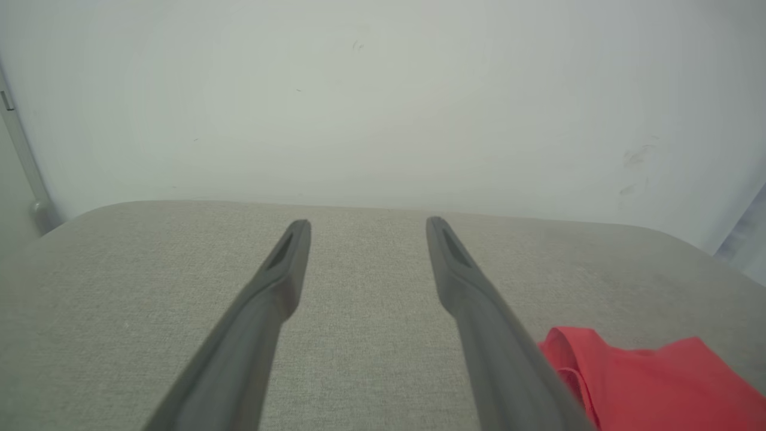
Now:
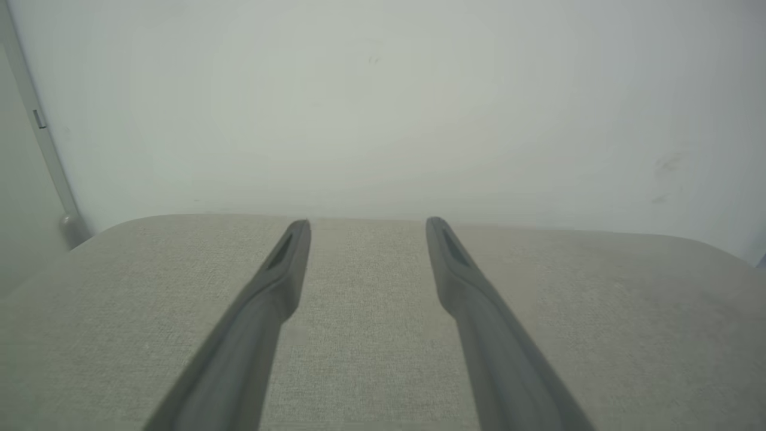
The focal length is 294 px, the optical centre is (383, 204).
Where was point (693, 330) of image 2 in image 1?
[647, 309]
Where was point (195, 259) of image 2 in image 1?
[174, 242]
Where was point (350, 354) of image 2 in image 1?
[329, 330]
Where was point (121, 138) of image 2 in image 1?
[94, 122]
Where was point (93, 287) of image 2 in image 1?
[69, 269]
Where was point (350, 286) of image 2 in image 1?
[330, 268]
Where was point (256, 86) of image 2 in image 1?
[236, 71]
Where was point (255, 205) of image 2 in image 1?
[235, 192]
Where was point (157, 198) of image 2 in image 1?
[132, 184]
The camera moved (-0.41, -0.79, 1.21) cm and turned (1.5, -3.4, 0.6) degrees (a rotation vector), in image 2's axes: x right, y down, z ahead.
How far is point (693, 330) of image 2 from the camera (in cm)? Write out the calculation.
In image 1: (647, 309)
Lens distortion: too large to triangulate
Estimated depth ≈ 29.7 cm
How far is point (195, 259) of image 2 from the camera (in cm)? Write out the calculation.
In image 1: (174, 242)
Lens distortion: small
Without the rotation = (174, 242) rotated by (-1.5, 3.4, -0.6) degrees = (199, 250)
Parallax in y = 250 - 259 = -9 px, too small to triangulate
Estimated depth ≈ 34.2 cm
